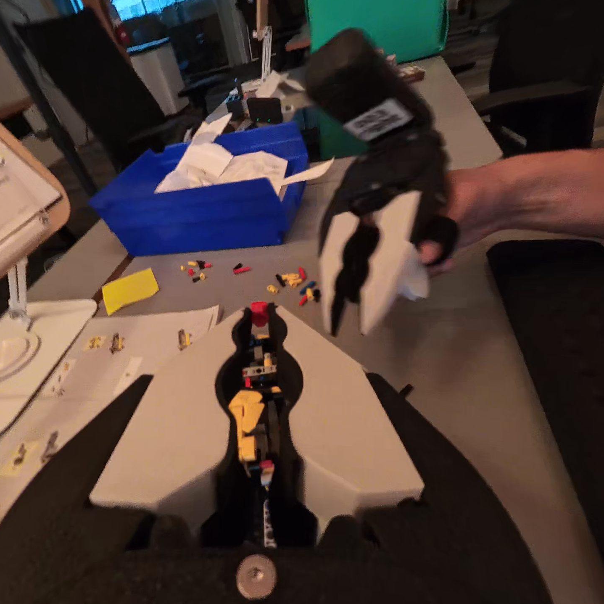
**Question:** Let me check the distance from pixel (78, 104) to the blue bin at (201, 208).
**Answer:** Looks like 38.6in.

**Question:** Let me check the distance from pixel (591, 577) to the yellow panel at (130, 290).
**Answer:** Looks like 20.7in.

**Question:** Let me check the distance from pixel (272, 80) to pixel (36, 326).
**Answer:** Looks like 46.1in.

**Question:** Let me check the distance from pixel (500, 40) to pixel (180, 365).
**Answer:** Looks like 60.0in.

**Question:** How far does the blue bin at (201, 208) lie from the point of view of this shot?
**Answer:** About 18.4in.

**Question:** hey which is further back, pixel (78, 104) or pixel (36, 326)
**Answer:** I'd go with pixel (78, 104).

